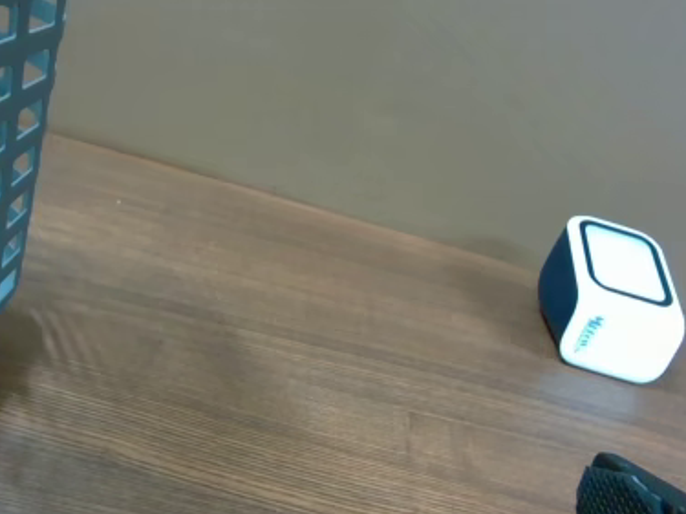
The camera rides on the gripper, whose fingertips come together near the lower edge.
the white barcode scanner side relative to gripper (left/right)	Right.
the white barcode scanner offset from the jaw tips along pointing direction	32.8 cm.
